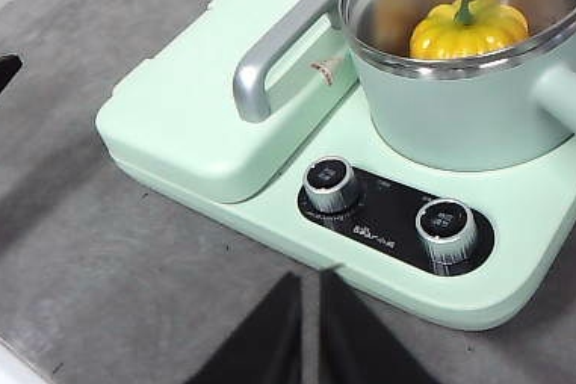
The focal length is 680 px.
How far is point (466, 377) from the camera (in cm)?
39.2
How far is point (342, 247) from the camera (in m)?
0.41
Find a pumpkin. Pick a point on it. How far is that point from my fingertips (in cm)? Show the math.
Where the fingertips would meet: pixel (312, 294), depth ≈ 12.3 cm
Pumpkin: pixel (469, 32), depth ≈ 44.6 cm
Forward = object depth - fingertip depth = 44.6 - 12.3 = 32.3 cm
Right of the fingertips ≈ 10.5 cm
Down from the fingertips ≈ -9.4 cm
Straight-line distance = √(forward² + right² + down²) = √(32.3² + 10.5² + (-9.4)²) = 35.2 cm
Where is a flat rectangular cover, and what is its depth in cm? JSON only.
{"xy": [191, 105], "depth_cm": 50.9}
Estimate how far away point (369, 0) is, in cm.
46.1
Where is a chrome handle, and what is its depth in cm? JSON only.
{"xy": [272, 59], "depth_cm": 45.9}
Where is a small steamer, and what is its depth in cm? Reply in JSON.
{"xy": [476, 111], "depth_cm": 38.9}
